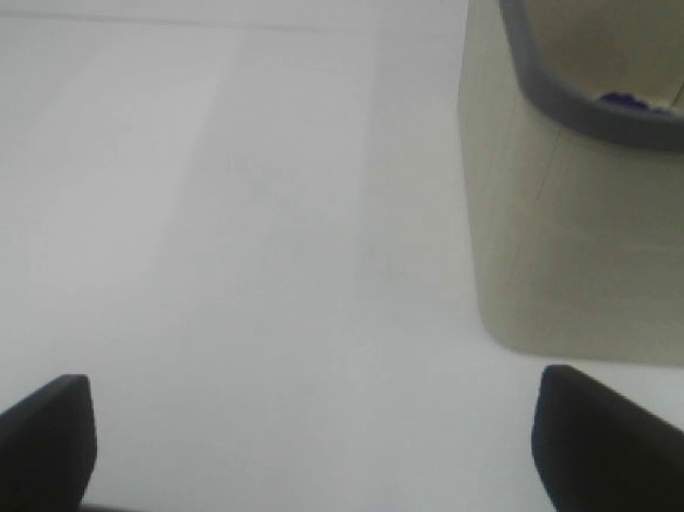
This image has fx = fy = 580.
- left or right the beige basket at <573, 199>: right
- depth reading for the beige basket at <573, 199> (cm): 27
